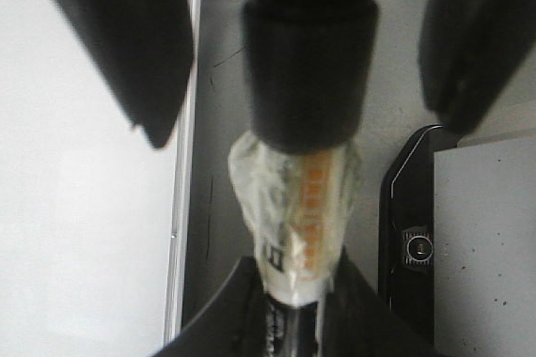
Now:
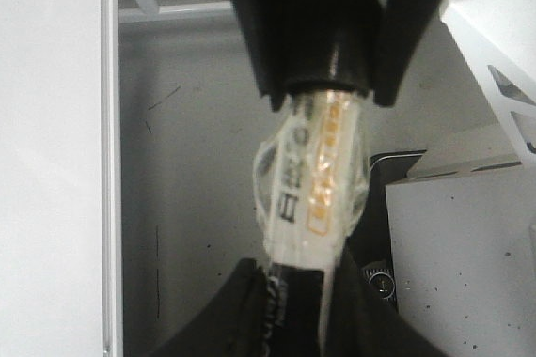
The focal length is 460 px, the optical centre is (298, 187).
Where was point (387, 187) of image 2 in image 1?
[436, 154]
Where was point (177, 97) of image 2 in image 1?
[241, 57]
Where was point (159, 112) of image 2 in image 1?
[223, 70]
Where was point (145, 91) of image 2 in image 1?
[212, 49]
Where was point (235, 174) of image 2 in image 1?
hidden
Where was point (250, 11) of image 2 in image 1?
moved
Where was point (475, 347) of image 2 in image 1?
[505, 303]
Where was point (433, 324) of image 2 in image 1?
[467, 284]
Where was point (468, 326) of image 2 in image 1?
[501, 284]
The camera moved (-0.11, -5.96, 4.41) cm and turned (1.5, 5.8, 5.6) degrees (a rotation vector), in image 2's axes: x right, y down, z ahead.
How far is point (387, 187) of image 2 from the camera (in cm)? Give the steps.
In image 1: (436, 154)
Lens distortion: small
With the camera's turn undone = (436, 154) rotated by (-1.5, -5.8, -5.6) degrees = (383, 156)
Parallax in y = 156 - 187 = -31 px
Pixels from centre = 156 - 187 = -31 px
Depth = (focal length × move down - pixels from centre × move ahead) / parallax = (460 × (-5.96) - (-31) × 4.41) / (-31) = (-2741.6 - (-136.71)) / (-31) = -2604.89 / (-31) = 84.0 cm
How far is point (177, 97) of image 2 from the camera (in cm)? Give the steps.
In image 1: (241, 57)
Lens distortion: small
With the camera's turn undone = (241, 57) rotated by (-1.5, -5.8, -5.6) degrees = (181, 76)
Parallax in y = 76 - 97 = -21 px
Pixels from centre = 76 - 187 = -111 px
Depth = (focal length × move down - pixels from centre × move ahead) / parallax = (460 × (-5.96) - (-111) × 4.41) / (-21) = (-2741.6 - (-489.51)) / (-21) = -2252.09 / (-21) = 107.2 cm
